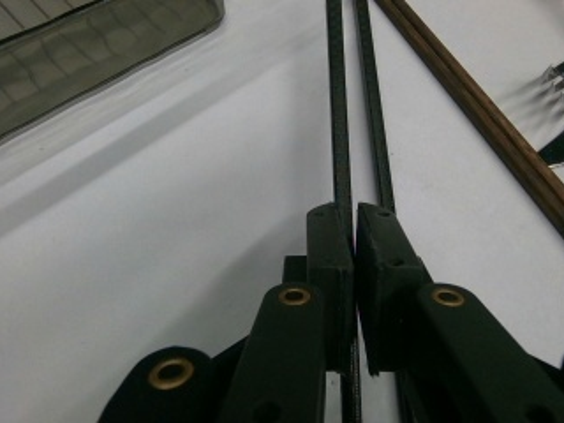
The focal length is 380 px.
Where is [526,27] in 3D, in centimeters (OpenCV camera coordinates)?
(12.4, -9.4, 18.3)

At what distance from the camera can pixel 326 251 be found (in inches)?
3.29

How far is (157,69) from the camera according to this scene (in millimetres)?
161

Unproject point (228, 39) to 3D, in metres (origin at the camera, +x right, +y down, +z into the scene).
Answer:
(-0.023, -0.075, 0.169)

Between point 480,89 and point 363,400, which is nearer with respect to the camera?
point 363,400

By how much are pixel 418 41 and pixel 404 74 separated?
19 mm

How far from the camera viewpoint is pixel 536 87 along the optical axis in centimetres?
16.6

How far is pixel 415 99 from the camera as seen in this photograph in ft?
0.526

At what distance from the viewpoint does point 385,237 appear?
0.085 m

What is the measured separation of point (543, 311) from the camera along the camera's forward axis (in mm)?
125

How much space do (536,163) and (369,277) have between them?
0.109 m

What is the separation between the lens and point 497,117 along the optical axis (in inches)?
6.01

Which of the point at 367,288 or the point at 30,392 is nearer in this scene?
the point at 367,288

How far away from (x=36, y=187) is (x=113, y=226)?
0.031 meters

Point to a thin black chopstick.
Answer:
[341,106]

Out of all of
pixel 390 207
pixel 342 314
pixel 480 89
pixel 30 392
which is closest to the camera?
pixel 342 314

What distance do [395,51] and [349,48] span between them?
0.85 inches

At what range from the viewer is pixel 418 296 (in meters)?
0.070
